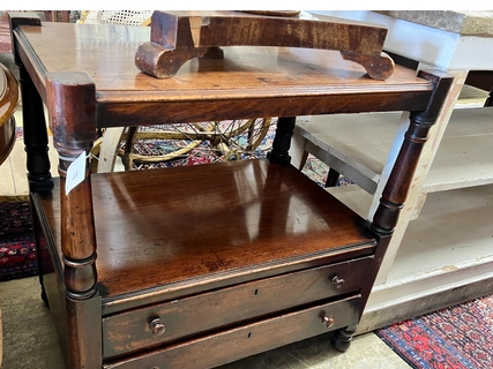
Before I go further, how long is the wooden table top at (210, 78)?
725 millimeters or so.
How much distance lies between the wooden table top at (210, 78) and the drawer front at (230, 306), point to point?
Estimated: 476 millimeters.
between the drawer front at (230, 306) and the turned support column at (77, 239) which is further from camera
The drawer front is more distant.
